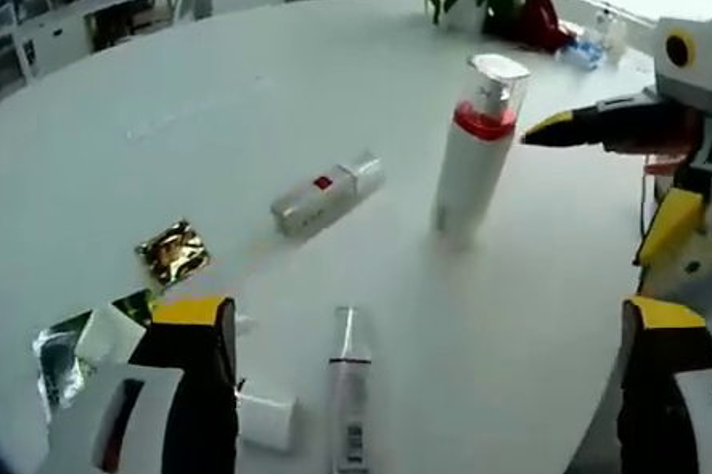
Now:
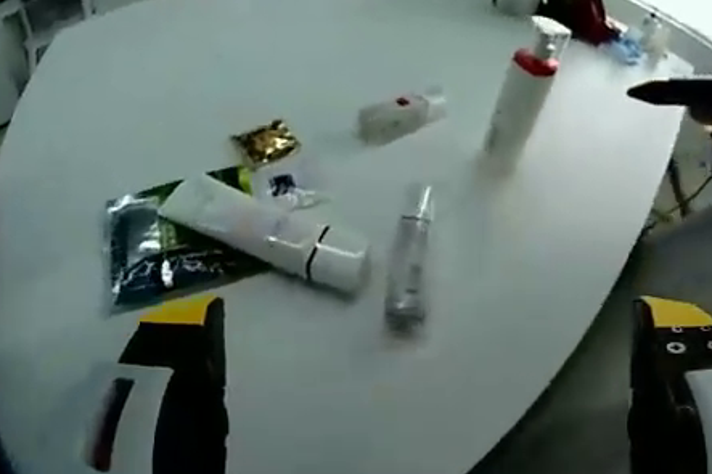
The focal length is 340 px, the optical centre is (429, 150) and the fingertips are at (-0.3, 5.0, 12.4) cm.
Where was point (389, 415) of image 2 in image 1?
out of view
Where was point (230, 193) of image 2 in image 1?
[135, 332]
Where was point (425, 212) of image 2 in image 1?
[355, 352]
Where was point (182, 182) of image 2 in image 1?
[92, 314]
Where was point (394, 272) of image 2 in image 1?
[331, 428]
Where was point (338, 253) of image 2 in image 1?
[262, 403]
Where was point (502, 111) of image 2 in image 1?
[449, 184]
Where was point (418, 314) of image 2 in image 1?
out of view
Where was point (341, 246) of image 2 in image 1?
[264, 396]
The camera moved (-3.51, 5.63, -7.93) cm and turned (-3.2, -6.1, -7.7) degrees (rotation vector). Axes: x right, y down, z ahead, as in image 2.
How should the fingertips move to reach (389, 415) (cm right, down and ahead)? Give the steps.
Same point in image 1: out of view, so can't triangulate
Depth by eye: about 16.6 cm
Right of the camera: about -2.5 cm
Down from the camera: about 16.8 cm
Offset = (right, down, depth) - fingertips = (-2.5, 16.8, 16.6) - (-0.3, 5.0, 12.4) = (-2.2, 11.8, 4.2) cm
Would closing now pinch that exact spot? no
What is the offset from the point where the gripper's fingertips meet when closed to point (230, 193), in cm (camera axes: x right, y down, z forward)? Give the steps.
Same point in image 1: (135, 332)
Lens distortion: too large to triangulate
Depth by eye: about 25.2 cm
Right of the camera: about -16.9 cm
Down from the camera: about 3.7 cm
Offset = (right, down, depth) - fingertips = (-16.9, 3.7, 25.2) - (-0.3, 5.0, 12.4) = (-16.6, -1.3, 12.8) cm
Would closing now pinch that exact spot? no
